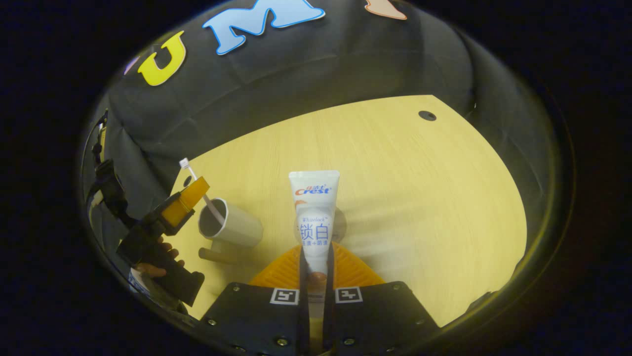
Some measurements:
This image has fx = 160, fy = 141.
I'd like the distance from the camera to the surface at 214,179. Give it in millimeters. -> 377 millimeters
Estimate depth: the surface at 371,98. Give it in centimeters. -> 43.7 centimeters
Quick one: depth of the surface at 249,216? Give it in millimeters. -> 242 millimeters
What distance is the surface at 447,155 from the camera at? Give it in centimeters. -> 24.3 centimeters
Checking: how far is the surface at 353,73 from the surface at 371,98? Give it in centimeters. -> 11.7 centimeters
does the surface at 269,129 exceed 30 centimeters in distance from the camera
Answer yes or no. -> yes
